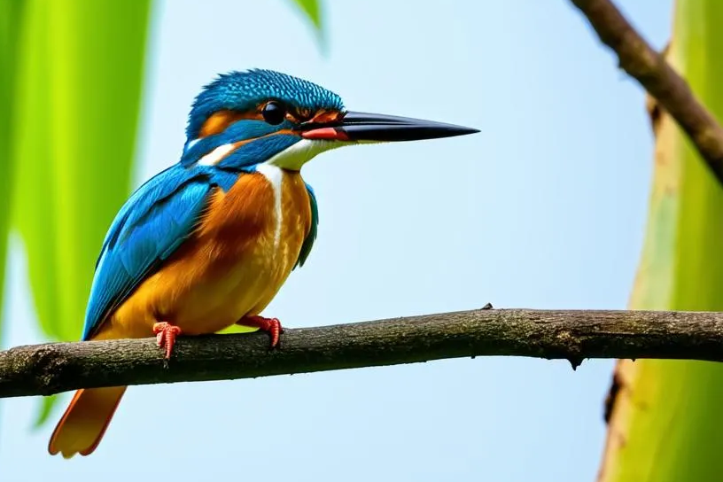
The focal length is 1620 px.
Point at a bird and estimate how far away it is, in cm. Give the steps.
Location: (220, 225)
Edges: (49, 450), (329, 91)
Size in the image = sqrt((329 - 49)^2 + (450 - 91)^2) = 455 px
Real size: about 11.7 cm
Depth = focal length * real size / size in the image = 1620 * 11.7 / 455 = 41.7 cm
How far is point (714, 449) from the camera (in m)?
0.459
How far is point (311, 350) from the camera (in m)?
0.368
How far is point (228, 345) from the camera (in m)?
0.387
